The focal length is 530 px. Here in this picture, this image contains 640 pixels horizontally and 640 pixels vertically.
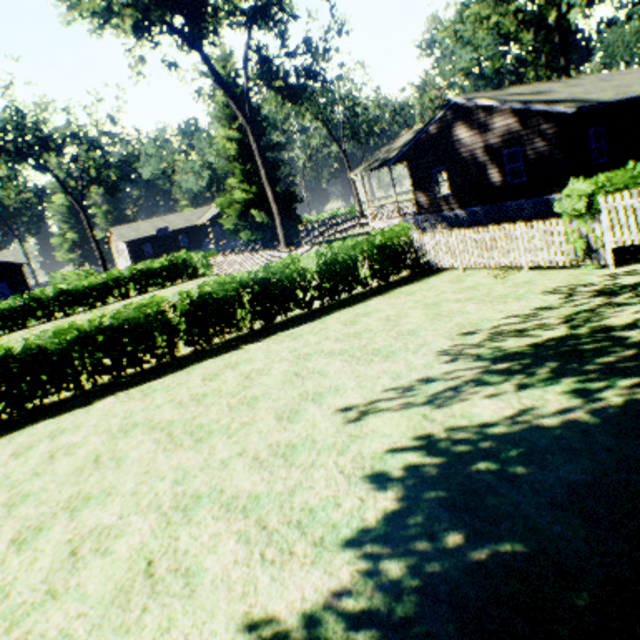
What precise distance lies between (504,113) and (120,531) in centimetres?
2458

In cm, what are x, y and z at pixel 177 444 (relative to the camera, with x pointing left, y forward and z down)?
(238, 896, 206)

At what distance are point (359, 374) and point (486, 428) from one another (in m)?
3.49

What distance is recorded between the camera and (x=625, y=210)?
1313 centimetres

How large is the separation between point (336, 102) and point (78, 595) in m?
65.0

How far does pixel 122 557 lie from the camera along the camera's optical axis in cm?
611

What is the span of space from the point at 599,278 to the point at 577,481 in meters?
8.52

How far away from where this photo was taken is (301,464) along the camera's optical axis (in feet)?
23.6

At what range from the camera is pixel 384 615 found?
4358mm

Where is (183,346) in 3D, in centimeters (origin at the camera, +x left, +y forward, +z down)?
(424, 1666, 81)

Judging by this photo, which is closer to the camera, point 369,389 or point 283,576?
point 283,576

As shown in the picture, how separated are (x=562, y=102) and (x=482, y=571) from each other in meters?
23.4

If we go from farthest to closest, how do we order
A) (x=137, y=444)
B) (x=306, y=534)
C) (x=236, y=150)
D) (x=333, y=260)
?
1. (x=236, y=150)
2. (x=333, y=260)
3. (x=137, y=444)
4. (x=306, y=534)

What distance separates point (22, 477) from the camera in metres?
9.24

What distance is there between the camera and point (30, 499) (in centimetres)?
827

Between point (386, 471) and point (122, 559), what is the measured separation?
10.4ft

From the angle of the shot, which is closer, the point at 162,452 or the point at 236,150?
the point at 162,452

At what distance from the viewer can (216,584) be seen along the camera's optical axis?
17.2ft

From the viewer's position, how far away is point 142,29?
88.3 ft

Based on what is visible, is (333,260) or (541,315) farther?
(333,260)

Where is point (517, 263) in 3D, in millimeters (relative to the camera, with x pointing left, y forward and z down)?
(-5707, 15236, -1644)

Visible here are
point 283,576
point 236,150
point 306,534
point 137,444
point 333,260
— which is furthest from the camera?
point 236,150

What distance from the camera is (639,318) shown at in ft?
30.6
